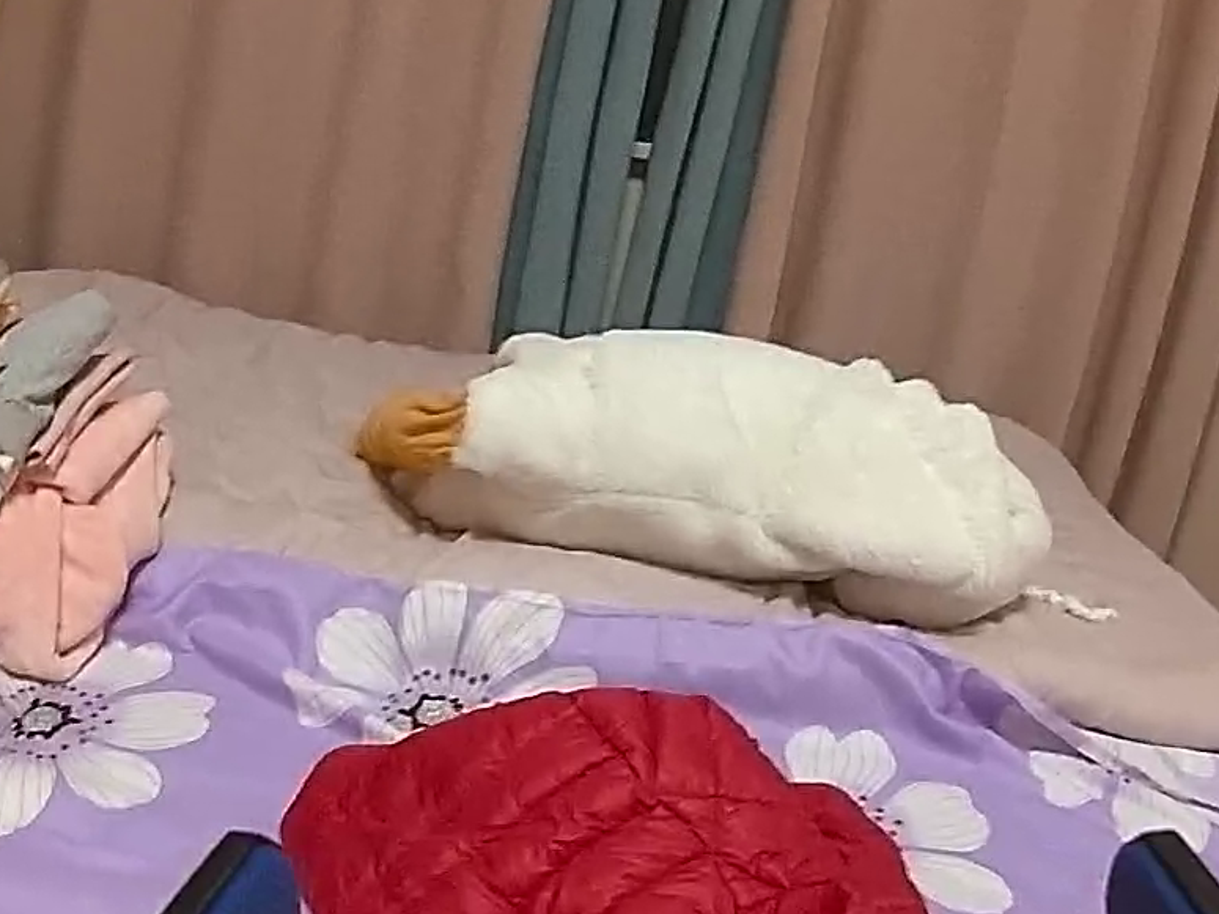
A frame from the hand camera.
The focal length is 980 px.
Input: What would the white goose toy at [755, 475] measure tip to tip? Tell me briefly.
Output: The longest side of the white goose toy at [755, 475] is approximately 57.9cm.
